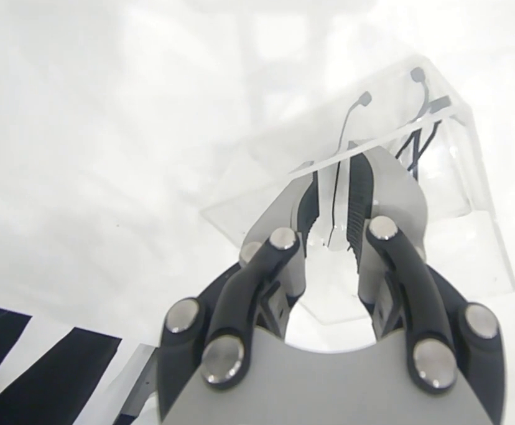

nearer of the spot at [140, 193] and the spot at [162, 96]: The spot at [162, 96]
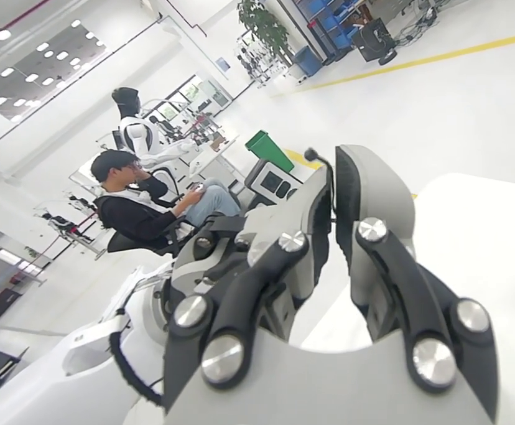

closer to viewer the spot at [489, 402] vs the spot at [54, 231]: The spot at [489, 402]
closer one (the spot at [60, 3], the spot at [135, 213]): The spot at [135, 213]
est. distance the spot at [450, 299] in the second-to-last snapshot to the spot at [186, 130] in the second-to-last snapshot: 12.5 cm
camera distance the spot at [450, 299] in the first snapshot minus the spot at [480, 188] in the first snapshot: -4.5 cm
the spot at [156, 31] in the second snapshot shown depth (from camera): 608.7 cm
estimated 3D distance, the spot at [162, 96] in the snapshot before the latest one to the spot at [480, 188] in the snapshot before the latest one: 15.5 cm
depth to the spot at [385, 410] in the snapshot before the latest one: 5.6 cm
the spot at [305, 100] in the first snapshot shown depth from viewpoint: 10.9 cm
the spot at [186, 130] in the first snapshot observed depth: 13.7 cm
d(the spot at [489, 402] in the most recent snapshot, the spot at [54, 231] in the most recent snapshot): 755.1 cm
